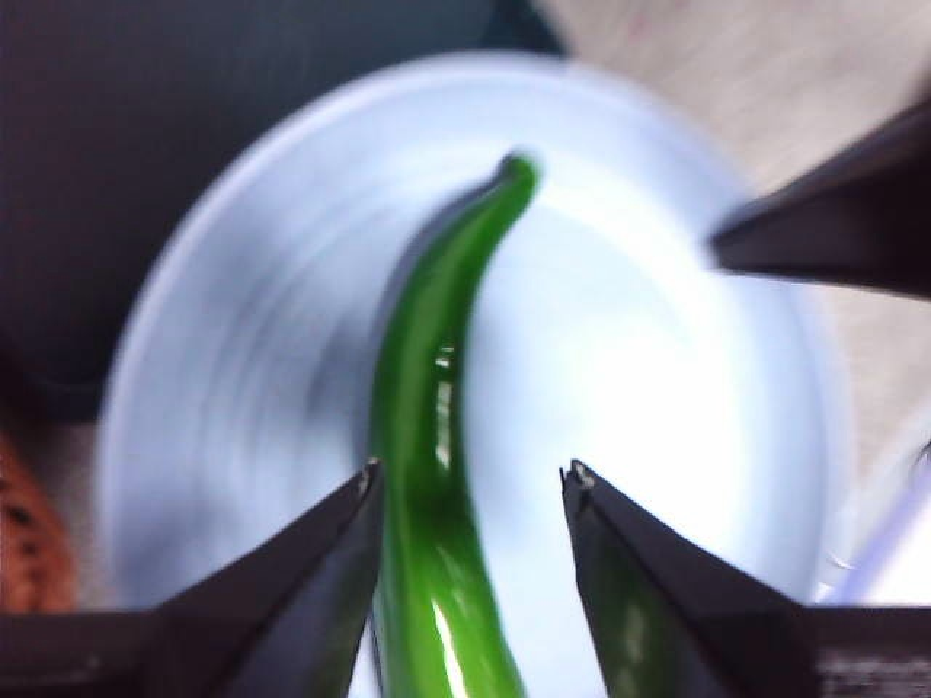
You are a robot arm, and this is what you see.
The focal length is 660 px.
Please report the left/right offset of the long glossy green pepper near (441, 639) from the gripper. 0.4 inches to the left
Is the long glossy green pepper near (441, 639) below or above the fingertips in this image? Below
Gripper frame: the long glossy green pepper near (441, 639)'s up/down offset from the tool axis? 3.2 inches down
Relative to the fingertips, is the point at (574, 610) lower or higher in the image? Lower
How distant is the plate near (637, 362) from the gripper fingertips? About 5.2 inches
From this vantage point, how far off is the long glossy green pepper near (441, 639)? About 8.0 inches
